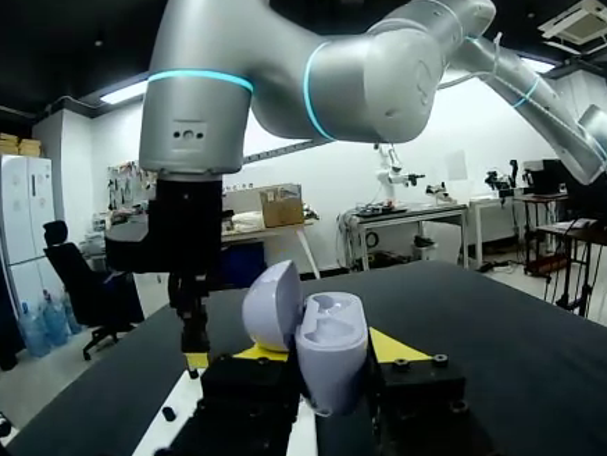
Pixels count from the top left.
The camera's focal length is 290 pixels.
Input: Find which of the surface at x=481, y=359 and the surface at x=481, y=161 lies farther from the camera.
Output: The surface at x=481, y=161.
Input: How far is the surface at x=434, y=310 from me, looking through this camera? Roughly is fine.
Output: 0.4m.
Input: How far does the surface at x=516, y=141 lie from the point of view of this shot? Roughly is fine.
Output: 2.9m.
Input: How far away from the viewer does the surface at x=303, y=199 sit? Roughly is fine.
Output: 3.1m.
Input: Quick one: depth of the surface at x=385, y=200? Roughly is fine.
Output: 2.9m.
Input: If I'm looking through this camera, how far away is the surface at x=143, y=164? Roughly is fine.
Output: 0.2m.
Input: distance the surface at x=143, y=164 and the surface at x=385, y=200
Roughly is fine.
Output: 2.9m.
